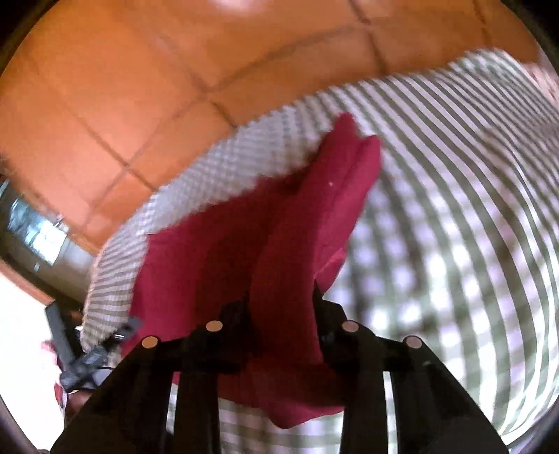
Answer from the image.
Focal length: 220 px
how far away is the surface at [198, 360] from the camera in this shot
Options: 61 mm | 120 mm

61 mm

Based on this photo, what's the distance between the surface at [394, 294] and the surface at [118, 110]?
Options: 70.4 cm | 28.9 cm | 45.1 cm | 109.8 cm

70.4 cm

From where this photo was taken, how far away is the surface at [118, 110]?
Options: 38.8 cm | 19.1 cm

38.8 cm

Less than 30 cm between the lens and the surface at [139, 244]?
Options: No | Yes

No

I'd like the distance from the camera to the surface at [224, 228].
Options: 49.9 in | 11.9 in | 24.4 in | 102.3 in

11.9 in

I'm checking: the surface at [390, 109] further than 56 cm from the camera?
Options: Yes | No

No

